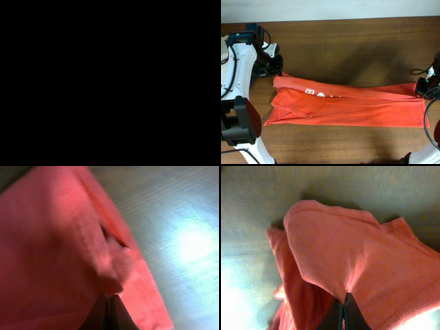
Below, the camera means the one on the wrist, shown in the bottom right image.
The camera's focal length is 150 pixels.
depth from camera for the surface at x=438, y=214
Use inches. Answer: around 9.4 in
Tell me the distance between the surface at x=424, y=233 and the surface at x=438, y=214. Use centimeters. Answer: around 3.9 cm
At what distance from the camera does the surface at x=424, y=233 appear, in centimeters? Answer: around 24.8 cm
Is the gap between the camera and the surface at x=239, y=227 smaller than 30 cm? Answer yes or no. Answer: yes
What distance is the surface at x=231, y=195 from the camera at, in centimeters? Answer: around 17.9 cm
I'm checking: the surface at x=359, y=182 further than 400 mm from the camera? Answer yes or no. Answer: no
